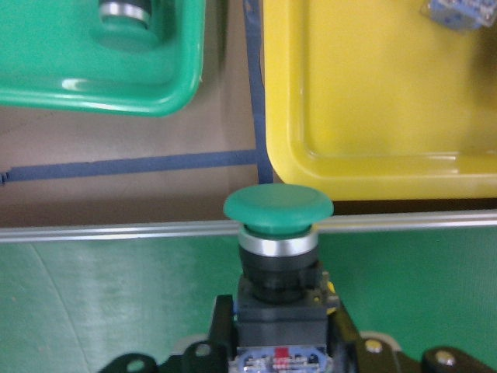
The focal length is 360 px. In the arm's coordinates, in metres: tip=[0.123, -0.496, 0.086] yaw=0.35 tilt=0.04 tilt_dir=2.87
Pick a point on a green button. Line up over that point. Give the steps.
Green button: pixel (273, 210)
Where the gripper would land: (276, 316)
Gap right in the image ~ -0.001 m
Gap up in the image ~ 0.053 m
Image right, in the arm's axes = (cos(yaw), sin(yaw)) = (cos(0.35), sin(0.35)) = (0.939, 0.343)
Image up, in the arm's axes = (-sin(yaw), cos(yaw)) = (-0.343, 0.939)
Move = gap right * image right + gap up * image up = -0.001 * (0.939, 0.343) + 0.053 * (-0.343, 0.939) = (-0.019, 0.049) m
Target = tip + move = (0.123, -0.496) + (-0.019, 0.049) = (0.104, -0.447) m
Distance to move = sqrt((-0.019)**2 + 0.049**2) = 0.053 m
Lined up to begin with (within 0.02 m)? 0.053 >= 0.02, so no
